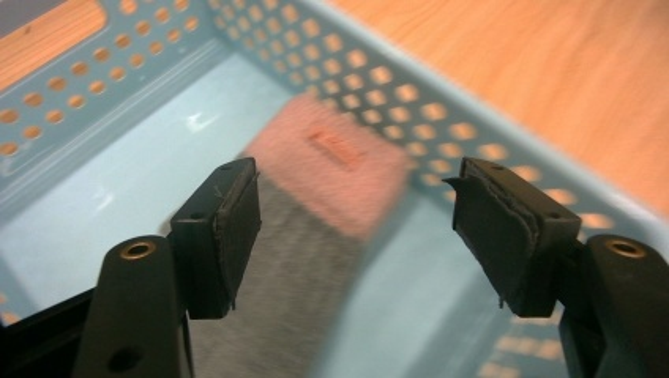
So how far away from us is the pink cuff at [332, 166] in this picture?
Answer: 16.4 cm.
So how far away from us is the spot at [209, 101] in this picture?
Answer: 23.8 cm.
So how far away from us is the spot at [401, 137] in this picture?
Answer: 18.8 cm.
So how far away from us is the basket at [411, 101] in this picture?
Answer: 16.6 cm.
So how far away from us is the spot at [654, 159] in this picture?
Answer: 21.5 cm.
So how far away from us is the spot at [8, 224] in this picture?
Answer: 20.3 cm.
